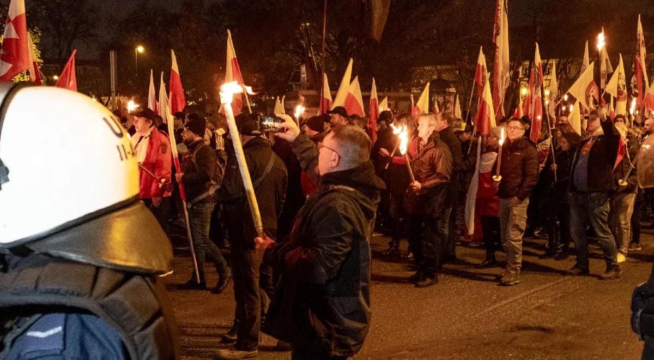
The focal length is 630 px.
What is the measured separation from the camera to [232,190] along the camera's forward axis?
5320mm

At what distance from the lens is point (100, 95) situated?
5259 cm

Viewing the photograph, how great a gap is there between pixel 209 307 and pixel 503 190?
3840mm

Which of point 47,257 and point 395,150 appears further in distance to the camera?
point 395,150

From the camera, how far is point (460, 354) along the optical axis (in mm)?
5375

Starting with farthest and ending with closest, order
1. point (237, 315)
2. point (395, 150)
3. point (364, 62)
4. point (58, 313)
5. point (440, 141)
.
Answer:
point (364, 62), point (395, 150), point (440, 141), point (237, 315), point (58, 313)

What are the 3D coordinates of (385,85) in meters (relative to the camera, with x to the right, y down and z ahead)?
(3.41, -5.47, 36.66)

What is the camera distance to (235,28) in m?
40.0

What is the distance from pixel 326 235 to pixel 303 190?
342 cm

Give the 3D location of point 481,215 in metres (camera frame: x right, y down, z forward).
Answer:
(2.20, 0.50, 8.96)

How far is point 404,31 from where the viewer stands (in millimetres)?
37156

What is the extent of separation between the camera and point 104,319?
4.93 feet

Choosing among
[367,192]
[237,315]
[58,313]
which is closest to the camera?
[58,313]

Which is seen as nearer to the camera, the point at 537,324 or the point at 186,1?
the point at 537,324

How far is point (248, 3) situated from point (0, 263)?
127 feet

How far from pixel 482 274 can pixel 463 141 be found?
3127 mm

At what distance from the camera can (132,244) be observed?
1.62 meters

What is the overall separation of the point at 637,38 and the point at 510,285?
370 inches

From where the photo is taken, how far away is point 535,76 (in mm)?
12984

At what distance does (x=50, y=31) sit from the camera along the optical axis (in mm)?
43062

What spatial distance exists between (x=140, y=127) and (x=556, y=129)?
24.9 feet

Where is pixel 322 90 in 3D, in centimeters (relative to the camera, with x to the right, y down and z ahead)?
(-6, -116, 818)

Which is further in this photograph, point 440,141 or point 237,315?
point 440,141
